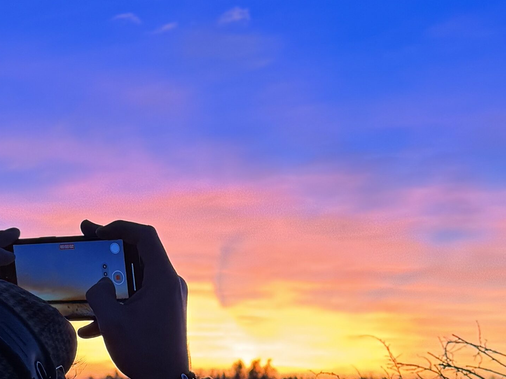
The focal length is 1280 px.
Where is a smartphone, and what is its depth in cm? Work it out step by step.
Location: (70, 269)
Edges: (2, 269), (130, 271)
Size in pixels = sqrt((130 - 2)^2 + (271 - 269)^2) = 128 px
Physical size: about 12.9 cm
Distance from the camera = focal length * physical size / size in pixels = 1280 * 12.9 / 128 = 129.0 cm
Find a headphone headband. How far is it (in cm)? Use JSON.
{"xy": [42, 377], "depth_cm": 94.4}
